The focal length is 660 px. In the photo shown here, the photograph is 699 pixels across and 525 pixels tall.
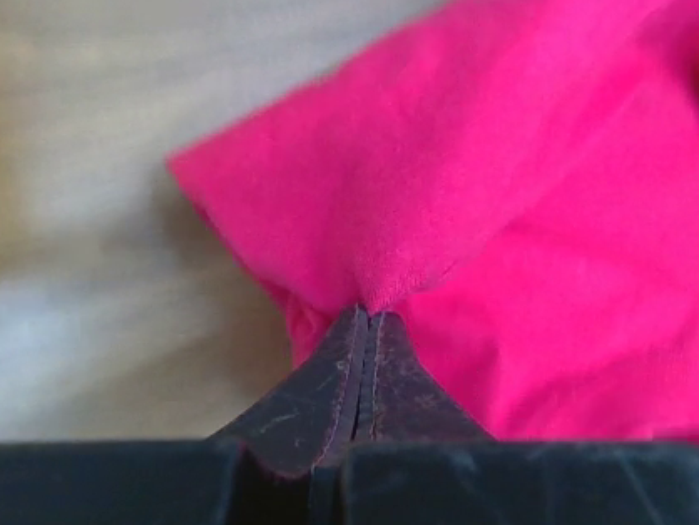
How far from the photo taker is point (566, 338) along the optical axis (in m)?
0.234

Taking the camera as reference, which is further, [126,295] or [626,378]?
[626,378]

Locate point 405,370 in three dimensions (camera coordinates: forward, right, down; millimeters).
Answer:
(103, 9, 17)

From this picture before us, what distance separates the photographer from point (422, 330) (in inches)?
8.53

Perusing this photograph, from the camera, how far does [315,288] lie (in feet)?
0.625

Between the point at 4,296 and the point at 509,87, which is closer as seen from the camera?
the point at 4,296

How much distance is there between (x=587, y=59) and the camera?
9.07 inches

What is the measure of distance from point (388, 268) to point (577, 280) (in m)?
0.087

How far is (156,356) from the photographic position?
0.192 meters

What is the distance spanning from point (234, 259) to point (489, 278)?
8.8cm

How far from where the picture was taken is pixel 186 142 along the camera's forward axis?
7.70 inches

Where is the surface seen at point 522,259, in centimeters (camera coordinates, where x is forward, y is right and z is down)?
(23.4, 6.3, -0.1)

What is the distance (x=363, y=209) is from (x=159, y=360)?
74mm

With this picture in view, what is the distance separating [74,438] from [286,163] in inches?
3.87

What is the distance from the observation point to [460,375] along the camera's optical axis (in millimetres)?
219

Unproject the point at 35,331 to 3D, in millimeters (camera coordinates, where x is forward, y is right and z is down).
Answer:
(183, -84, 19)

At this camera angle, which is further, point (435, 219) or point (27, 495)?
point (435, 219)

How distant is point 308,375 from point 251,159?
0.111 metres

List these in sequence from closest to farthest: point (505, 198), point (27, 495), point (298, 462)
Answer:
point (27, 495) → point (298, 462) → point (505, 198)

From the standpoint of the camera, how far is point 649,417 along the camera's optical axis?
23.6 cm

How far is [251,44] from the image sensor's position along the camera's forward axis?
7.96 inches

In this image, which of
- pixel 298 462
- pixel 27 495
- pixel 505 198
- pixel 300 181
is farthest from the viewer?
pixel 505 198

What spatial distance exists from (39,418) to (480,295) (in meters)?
0.140
